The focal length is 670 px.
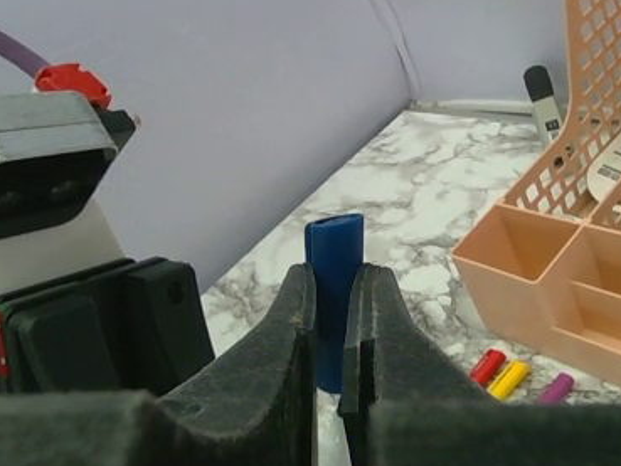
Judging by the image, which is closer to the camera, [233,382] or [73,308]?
[233,382]

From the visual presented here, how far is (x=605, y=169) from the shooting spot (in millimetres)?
575

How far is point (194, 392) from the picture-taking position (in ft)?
0.271

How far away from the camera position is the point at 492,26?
75.7 cm

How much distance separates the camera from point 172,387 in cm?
21.9

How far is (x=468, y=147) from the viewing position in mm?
774

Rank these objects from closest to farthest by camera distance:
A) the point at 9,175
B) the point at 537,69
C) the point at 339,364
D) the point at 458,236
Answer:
1. the point at 339,364
2. the point at 9,175
3. the point at 458,236
4. the point at 537,69

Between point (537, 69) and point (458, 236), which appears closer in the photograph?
point (458, 236)

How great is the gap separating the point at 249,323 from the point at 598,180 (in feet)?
1.239

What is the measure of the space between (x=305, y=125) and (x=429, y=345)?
2.584ft

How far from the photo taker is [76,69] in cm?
21.8

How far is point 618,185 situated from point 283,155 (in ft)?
1.552

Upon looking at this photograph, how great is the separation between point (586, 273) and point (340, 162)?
48.7 centimetres

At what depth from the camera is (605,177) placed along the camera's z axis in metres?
0.568

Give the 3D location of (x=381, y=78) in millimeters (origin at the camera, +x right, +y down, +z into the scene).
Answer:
(100, -218, 919)

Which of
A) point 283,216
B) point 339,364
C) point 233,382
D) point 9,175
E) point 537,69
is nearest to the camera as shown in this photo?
point 233,382

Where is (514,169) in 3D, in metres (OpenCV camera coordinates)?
(0.221, -0.069, 0.699)

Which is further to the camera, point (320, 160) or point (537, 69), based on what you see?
point (320, 160)

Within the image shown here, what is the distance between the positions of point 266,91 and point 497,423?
0.816 meters

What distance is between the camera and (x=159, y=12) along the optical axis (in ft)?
2.407

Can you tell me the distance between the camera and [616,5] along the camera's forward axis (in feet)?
1.832

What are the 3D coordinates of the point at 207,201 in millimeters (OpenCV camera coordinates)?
(-122, -39, 815)

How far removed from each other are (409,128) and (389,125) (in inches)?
1.71
